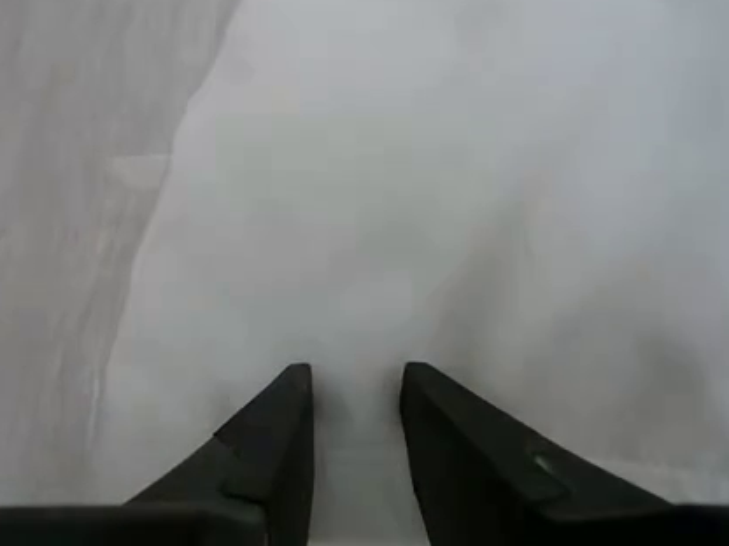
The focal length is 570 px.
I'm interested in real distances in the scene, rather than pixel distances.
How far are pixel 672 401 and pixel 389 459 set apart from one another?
0.173 feet

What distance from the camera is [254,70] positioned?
5.04 inches

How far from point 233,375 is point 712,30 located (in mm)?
121

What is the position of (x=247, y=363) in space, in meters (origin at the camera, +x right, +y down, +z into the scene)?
(-0.024, 0.018, 0.113)

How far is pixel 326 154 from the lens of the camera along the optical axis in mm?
122

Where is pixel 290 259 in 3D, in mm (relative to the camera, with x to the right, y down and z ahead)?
(-16, -3, 117)

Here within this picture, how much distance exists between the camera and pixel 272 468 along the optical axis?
0.209 ft

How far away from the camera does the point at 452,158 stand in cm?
12.1

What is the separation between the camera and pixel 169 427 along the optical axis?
11.0cm

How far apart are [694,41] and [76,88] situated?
13.6cm

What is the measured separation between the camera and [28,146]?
0.417 ft

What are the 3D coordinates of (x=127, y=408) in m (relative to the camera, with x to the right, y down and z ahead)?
(-0.049, 0.028, 0.112)

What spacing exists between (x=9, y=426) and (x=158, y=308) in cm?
4.0

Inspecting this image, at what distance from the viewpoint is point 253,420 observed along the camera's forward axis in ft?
0.256

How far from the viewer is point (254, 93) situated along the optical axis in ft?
0.416

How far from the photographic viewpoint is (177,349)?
0.114 meters

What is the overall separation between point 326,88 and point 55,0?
0.247ft

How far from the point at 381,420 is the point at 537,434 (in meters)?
0.040
